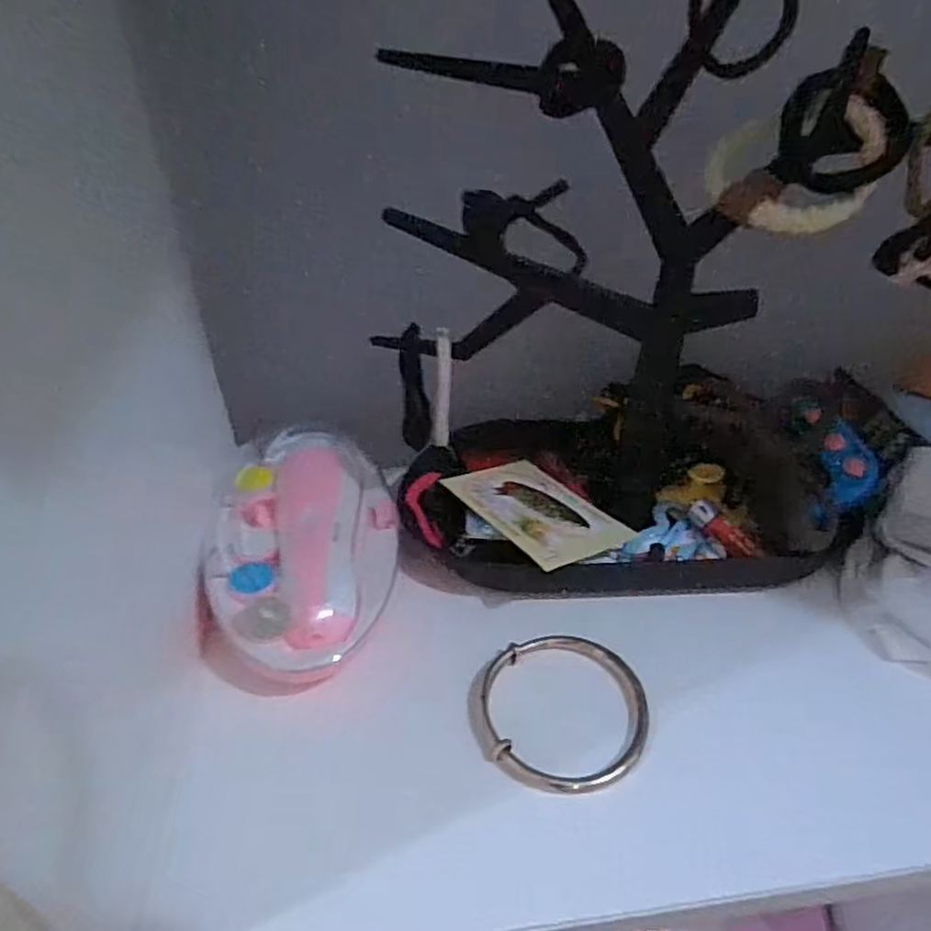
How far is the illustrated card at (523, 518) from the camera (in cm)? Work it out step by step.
Endpoints: (438, 481), (637, 532)
True span ≈ 9.8 cm
Span in pixels = sqrt((637 - 438)^2 + (532 - 481)^2) = 205 px
Focal length ≈ 700 px
Depth = focal length * true span / span in pixels = 700 * 9.8 / 205 = 33.5 cm
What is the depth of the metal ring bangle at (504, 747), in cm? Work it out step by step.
Endpoints: (468, 715), (650, 715)
True span ≈ 7.2 cm
Span in pixels = 650 - 468 = 182 px
Depth = focal length * true span / span in pixels = 700 * 7.2 / 182 = 27.7 cm
